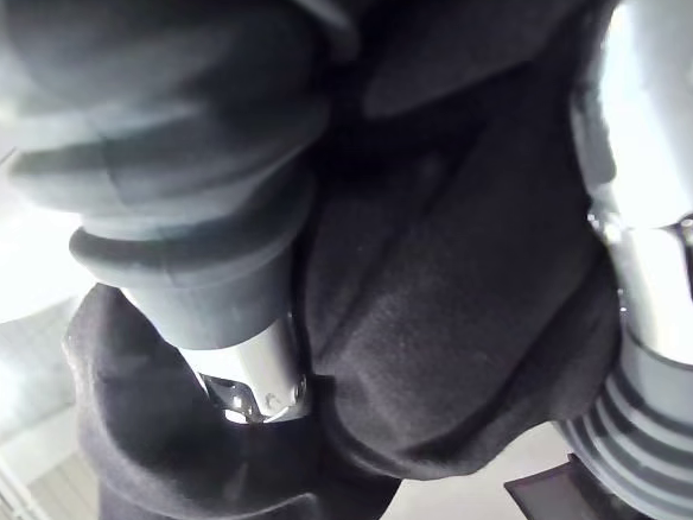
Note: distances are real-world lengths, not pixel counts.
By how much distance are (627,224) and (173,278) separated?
0.359ft

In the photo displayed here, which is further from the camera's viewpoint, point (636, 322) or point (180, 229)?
point (636, 322)

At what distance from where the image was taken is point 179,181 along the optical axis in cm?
7.6

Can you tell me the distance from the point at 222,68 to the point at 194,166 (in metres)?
0.020

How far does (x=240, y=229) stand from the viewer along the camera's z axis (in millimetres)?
71

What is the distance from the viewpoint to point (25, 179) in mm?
61

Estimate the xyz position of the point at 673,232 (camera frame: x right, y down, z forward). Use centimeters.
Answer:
(7.7, -0.6, 8.8)

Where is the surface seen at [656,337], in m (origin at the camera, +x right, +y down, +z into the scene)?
(0.079, 0.020, 0.094)

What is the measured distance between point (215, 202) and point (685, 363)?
12.0 centimetres

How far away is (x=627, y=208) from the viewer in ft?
0.308

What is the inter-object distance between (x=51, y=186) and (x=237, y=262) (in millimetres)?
35

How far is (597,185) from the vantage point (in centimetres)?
9.6

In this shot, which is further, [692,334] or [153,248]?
[692,334]

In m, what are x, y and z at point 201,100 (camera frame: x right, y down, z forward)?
(-0.029, -0.031, 0.071)

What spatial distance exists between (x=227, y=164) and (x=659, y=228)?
10.2cm

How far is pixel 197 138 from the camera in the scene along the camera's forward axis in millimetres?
74

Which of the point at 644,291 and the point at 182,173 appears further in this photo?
the point at 644,291

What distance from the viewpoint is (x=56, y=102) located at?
2.61 inches

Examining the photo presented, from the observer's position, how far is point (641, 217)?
92mm

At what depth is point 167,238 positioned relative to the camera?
67mm

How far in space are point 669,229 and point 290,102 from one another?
0.093 m
